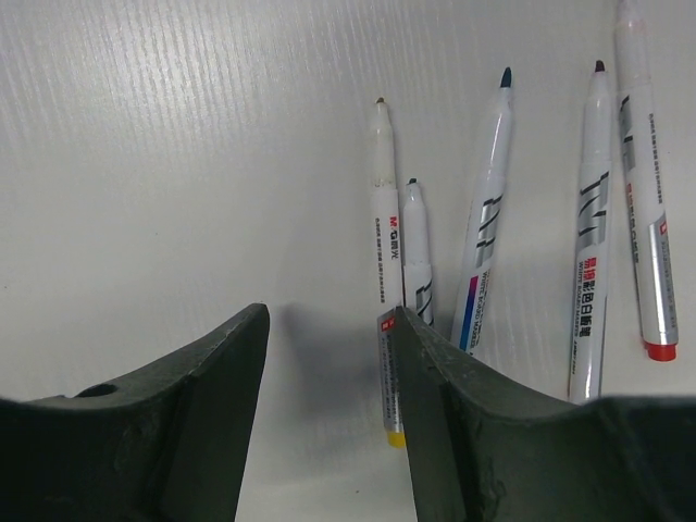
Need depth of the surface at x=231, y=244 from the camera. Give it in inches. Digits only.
6.2

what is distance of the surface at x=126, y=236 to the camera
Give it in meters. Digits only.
0.158

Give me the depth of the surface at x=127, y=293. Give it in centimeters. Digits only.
16.2

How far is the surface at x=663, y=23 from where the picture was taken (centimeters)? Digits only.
14.0

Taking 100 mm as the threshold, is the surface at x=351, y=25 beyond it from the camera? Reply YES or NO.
YES

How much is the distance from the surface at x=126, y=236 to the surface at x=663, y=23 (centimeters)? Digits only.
20.0

